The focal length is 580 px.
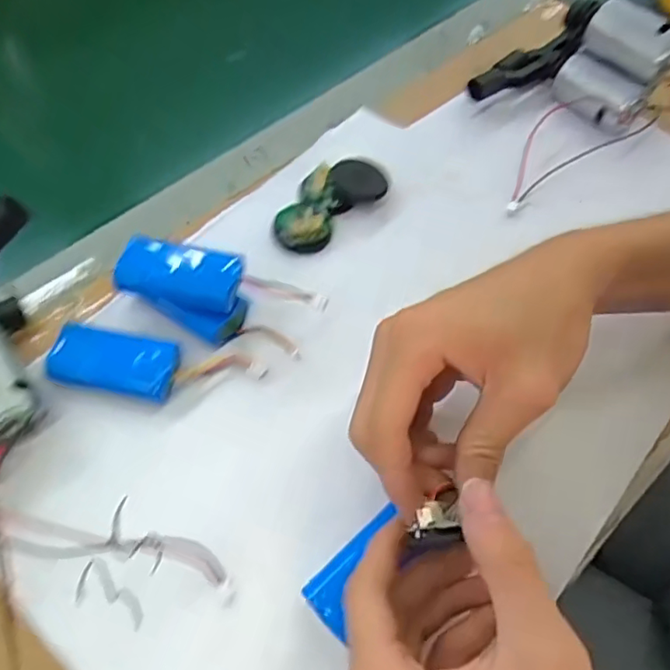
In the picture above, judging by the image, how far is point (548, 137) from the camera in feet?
1.399

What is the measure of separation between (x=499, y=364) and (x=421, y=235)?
0.540 feet

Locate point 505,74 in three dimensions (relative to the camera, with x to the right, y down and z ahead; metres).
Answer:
(0.124, -0.190, 0.436)

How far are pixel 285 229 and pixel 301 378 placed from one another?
0.100m

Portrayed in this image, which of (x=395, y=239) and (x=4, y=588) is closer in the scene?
(x=4, y=588)

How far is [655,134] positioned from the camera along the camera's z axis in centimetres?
41.8

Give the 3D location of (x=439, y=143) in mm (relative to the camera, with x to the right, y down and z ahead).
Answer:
(74, -135, 420)

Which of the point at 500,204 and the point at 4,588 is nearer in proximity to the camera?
the point at 4,588

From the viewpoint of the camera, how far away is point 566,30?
17.32 inches

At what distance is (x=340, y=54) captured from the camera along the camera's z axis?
1386 mm

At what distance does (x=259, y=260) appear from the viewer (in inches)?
14.30

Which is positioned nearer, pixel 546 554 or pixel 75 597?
pixel 75 597

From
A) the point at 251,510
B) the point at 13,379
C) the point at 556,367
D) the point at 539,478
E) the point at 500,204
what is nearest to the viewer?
the point at 556,367

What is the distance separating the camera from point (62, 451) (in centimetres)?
30.7

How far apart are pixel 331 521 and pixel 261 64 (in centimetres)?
114.4

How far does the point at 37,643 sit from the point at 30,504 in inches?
2.69

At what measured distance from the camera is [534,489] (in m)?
0.361

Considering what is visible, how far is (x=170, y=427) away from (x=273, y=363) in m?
0.068

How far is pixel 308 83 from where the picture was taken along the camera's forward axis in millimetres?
1425

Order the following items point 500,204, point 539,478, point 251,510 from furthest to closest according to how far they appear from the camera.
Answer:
point 500,204
point 539,478
point 251,510

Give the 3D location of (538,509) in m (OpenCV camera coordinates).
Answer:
(0.125, 0.108, 0.362)

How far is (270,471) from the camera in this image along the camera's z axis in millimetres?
330

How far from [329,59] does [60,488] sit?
132.8cm
